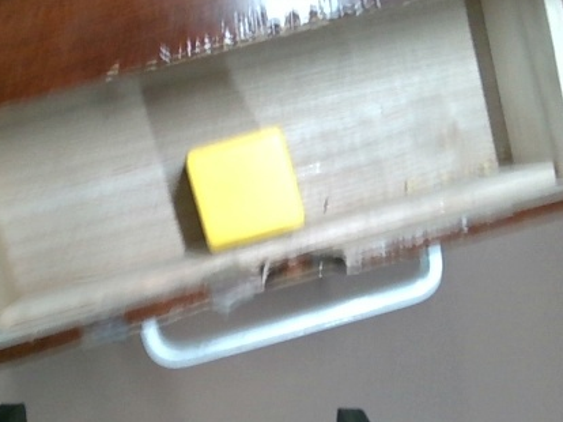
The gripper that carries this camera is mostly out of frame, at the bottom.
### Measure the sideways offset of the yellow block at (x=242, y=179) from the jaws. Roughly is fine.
Probably 2 cm right.

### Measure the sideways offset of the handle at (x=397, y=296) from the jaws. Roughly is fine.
Probably 11 cm right.

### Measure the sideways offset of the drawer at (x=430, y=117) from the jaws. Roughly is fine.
Probably 13 cm right.

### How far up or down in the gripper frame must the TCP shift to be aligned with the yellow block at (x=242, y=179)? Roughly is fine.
Should be 7 cm up.

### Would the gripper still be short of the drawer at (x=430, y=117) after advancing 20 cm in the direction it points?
no

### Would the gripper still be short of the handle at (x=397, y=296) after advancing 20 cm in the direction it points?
no

